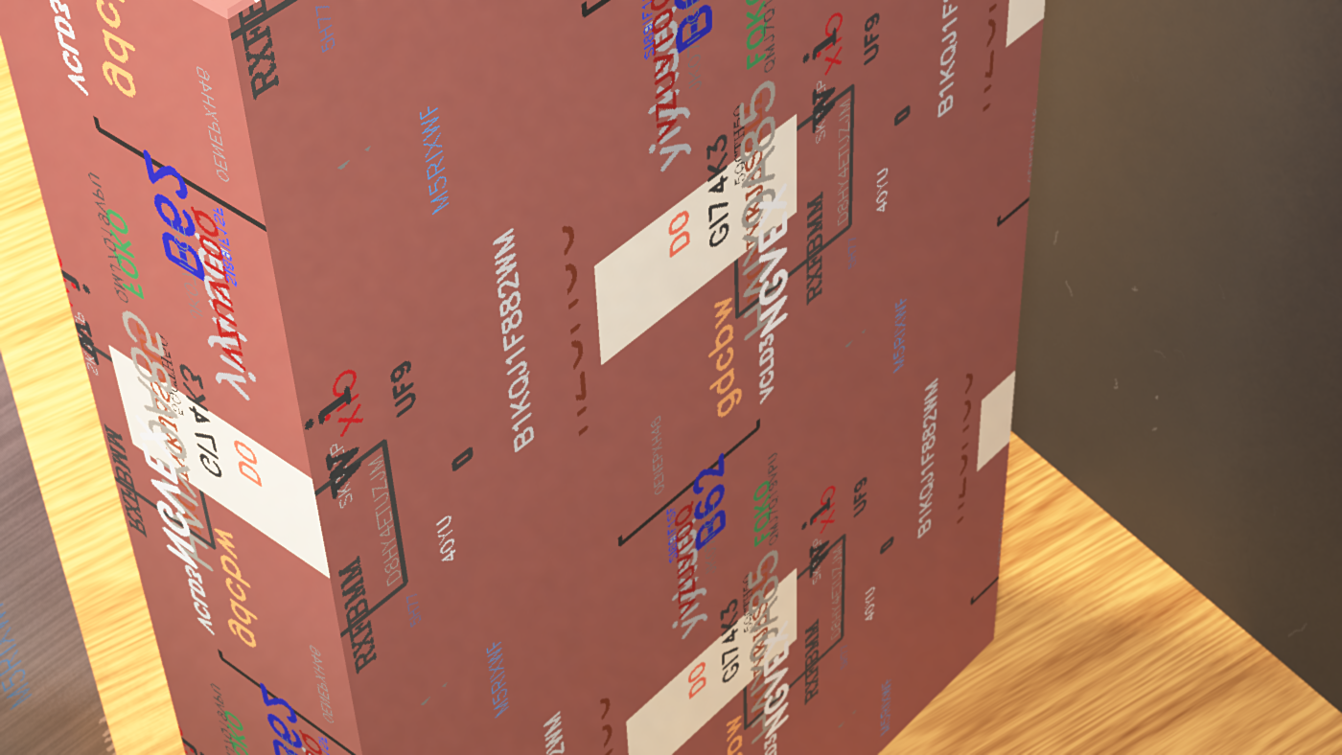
Operator: Which is at a greater distance from the camera, the point at x=876, y=567 or the point at x=167, y=362?
Robot: the point at x=876, y=567
Operator: Which is at a greater distance from the camera, the point at x=537, y=41 or the point at x=512, y=618?
Robot: the point at x=512, y=618
Operator: Which is at a greater distance from the camera, the point at x=381, y=592 or the point at x=1086, y=33?
Robot: the point at x=1086, y=33
Operator: Please report the distance between the lens and the point at x=802, y=692. Use millimeters.
Robot: 547 mm
Operator: how far away is the point at x=381, y=592 from the point at x=1086, y=33
Use millimeters.
Robot: 243 mm
